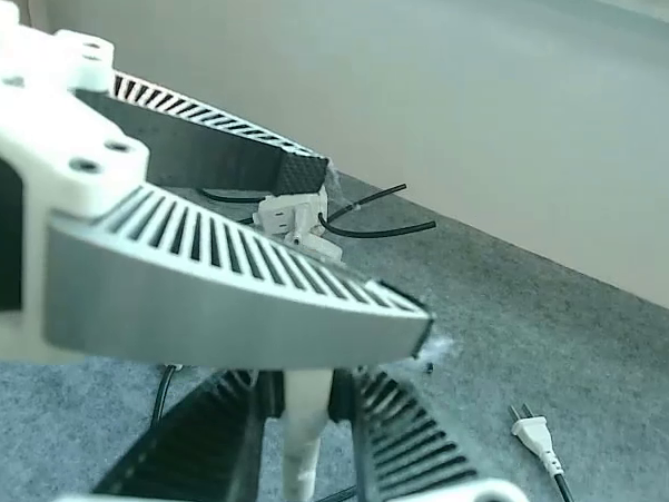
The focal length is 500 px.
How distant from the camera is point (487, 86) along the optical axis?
1.544ft

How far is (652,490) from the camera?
0.335 meters

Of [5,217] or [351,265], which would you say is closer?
[5,217]

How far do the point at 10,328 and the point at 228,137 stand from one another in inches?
3.58

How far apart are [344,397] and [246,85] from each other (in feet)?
1.821

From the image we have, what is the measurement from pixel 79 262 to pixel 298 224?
1.153 feet

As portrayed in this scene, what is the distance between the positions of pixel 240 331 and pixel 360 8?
48.6 cm

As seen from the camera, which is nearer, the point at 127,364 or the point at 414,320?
the point at 414,320

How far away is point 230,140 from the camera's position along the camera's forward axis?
159 mm

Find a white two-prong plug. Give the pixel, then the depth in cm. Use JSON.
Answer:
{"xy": [306, 422], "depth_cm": 11.3}

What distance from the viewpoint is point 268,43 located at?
56.4 centimetres

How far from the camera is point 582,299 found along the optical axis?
48.9cm

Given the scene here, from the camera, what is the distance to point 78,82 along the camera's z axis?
5.34 inches

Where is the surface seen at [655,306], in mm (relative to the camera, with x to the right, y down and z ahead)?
(322, 56, 499)

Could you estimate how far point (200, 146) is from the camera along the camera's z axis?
15.7 centimetres

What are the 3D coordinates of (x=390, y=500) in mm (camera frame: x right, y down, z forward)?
(9, 39, 79)

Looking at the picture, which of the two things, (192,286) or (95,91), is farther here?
(95,91)

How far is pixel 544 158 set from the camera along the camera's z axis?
48.0cm
